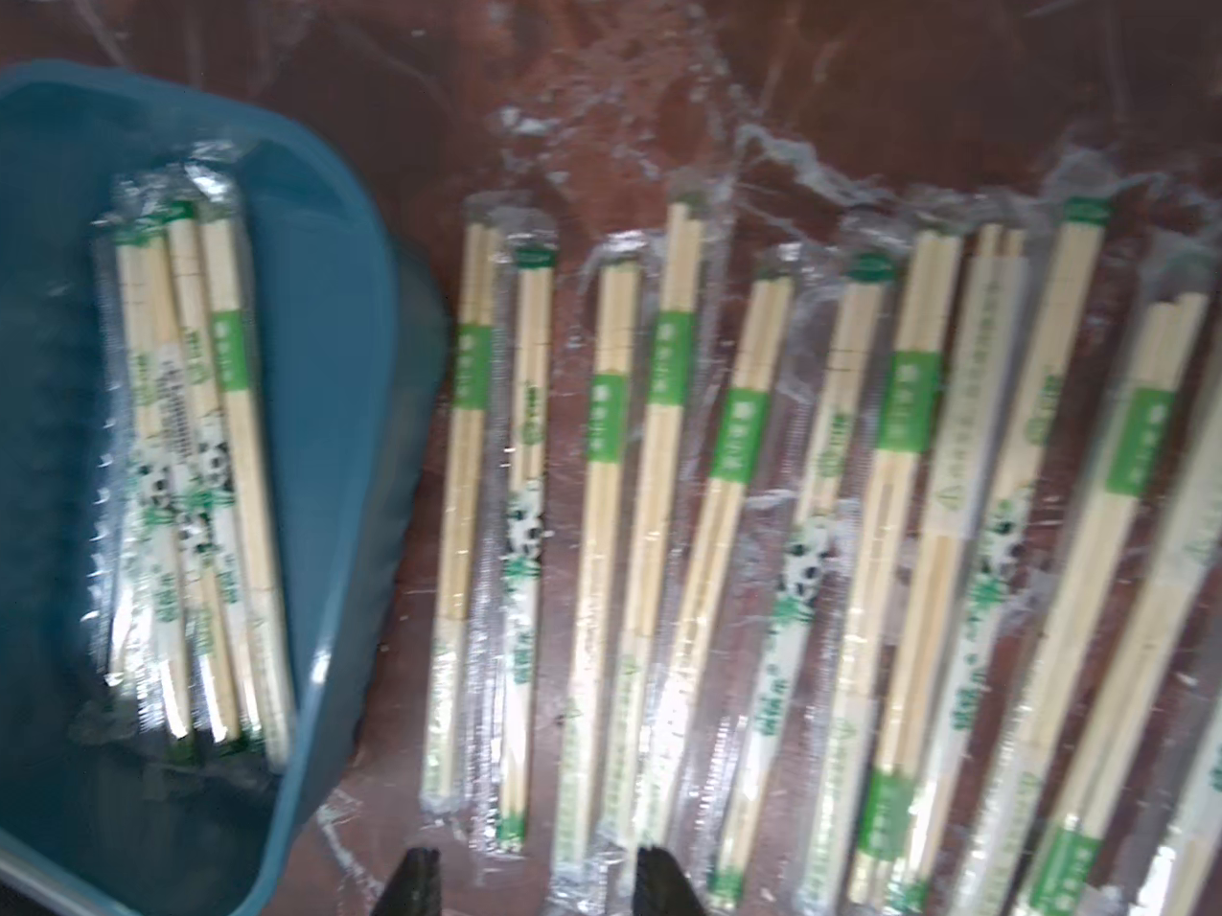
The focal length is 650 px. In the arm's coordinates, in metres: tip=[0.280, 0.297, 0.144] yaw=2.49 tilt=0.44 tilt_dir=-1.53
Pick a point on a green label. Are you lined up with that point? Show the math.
Green label: at (1150, 408)
Going straight down, the gripper lands at: (646, 616)
Offset right in the image ≈ 0.131 m
Offset up in the image ≈ 0.065 m
Image right, in the arm's axes = (cos(yaw), sin(yaw)) = (cos(2.49), sin(2.49)) = (-0.795, 0.606)
Image up, in the arm's axes = (-sin(yaw), cos(yaw)) = (-0.606, -0.795)
Move = offset right × image right + offset up × image up = 0.131 × (-0.795, 0.606) + 0.065 × (-0.606, -0.795) = (-0.144, 0.028) m
Target = tip + move = (0.280, 0.297) + (-0.144, 0.028) = (0.136, 0.325) m
Length of the move = √((-0.144)² + 0.028²) = 0.147 m
Lined up (within 0.02 m)? 0.147 ≥ 0.02, so no
